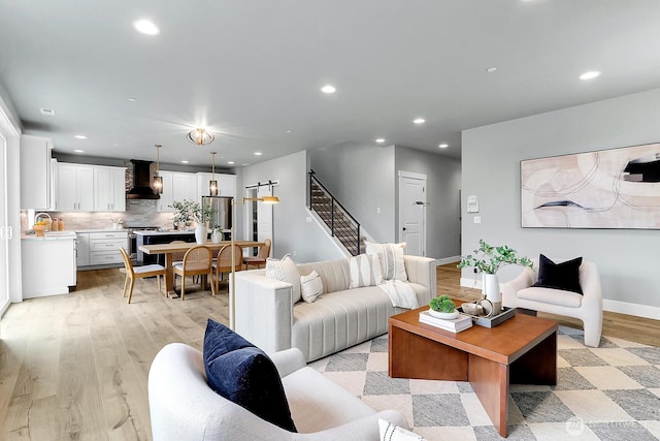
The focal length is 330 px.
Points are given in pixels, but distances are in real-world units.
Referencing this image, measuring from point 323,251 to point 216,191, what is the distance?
8.74 ft

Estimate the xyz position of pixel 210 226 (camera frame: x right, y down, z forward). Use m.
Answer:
(-3.46, 0.18, 9.59)

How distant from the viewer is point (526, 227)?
4.81 metres

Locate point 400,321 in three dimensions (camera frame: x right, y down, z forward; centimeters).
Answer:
(52, 75, 244)

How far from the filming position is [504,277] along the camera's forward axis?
5059 millimetres

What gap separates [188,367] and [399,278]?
117 inches

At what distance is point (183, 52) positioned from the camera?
9.42ft

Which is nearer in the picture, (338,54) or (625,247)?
(338,54)

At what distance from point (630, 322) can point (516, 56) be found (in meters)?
3.25

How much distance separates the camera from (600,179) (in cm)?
414

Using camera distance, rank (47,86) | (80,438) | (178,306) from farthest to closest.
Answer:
1. (178,306)
2. (47,86)
3. (80,438)

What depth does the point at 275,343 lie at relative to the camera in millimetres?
2568

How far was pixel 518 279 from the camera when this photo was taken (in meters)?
3.68

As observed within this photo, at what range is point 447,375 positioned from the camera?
250 centimetres

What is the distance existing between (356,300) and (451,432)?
141 cm

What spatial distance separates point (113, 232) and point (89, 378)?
629 cm

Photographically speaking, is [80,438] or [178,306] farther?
[178,306]

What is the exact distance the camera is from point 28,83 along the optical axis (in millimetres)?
3504

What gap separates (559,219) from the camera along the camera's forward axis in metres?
4.50

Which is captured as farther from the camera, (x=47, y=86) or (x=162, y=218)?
(x=162, y=218)

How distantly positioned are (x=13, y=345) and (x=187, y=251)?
6.96 feet

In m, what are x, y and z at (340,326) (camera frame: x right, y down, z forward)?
(0.10, 0.93, 2.90)

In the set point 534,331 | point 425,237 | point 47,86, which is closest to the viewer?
point 534,331
